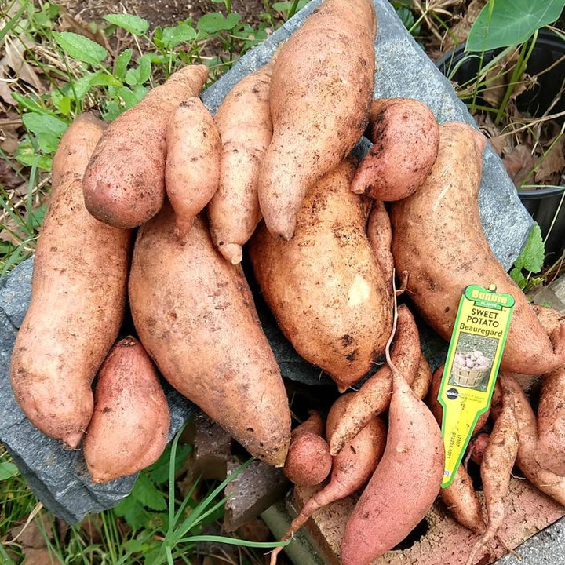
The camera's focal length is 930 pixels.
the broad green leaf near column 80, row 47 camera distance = 79.4 cm
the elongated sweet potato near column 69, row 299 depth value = 62.2 cm
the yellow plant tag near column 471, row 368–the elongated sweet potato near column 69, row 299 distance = 28.6 cm
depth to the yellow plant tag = 66.3 cm
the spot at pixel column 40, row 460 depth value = 64.2 cm
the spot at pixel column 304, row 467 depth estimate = 63.9 cm
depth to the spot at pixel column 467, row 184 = 69.5 cm
